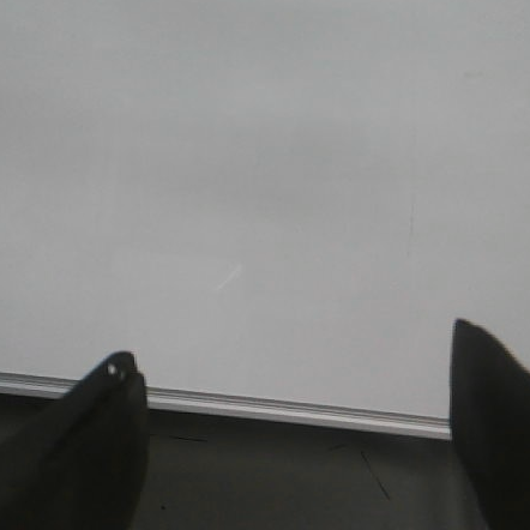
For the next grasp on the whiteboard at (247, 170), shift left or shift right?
From what I can see, left.
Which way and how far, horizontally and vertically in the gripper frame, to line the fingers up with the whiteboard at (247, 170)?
Move 3.1 centimetres left and 2.3 centimetres down.
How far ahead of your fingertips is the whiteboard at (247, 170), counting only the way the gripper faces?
The whiteboard at (247, 170) is 25.2 centimetres ahead.
